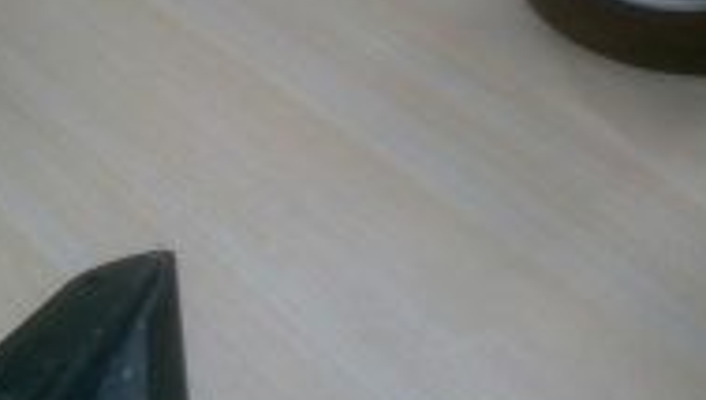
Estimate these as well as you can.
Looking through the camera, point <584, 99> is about 0.228 meters away.
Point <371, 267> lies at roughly 0.197 meters from the camera.
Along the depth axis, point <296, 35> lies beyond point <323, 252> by 0.060 meters.
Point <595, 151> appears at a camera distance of 0.213 meters.
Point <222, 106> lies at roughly 0.243 meters from the camera.
